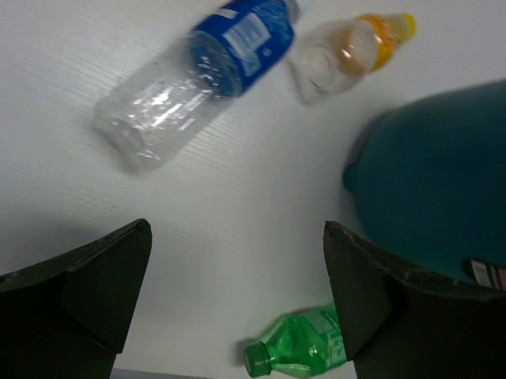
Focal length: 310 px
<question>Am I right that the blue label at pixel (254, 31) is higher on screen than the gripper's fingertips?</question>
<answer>yes</answer>
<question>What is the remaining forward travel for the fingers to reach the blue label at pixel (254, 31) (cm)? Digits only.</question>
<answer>15.5</answer>
